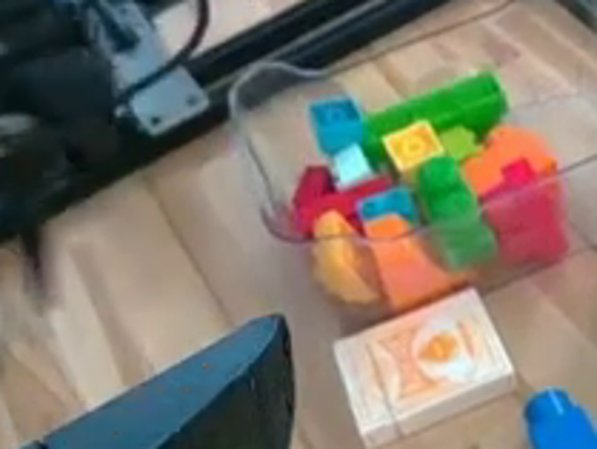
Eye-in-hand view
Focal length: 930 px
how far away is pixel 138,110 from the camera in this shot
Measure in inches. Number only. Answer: 30.3
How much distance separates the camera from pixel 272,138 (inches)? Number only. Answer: 29.0
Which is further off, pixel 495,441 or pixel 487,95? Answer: pixel 487,95
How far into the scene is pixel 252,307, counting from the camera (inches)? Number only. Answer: 24.7
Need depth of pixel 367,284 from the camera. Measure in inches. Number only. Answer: 22.3
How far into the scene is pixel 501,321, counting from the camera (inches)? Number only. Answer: 21.8
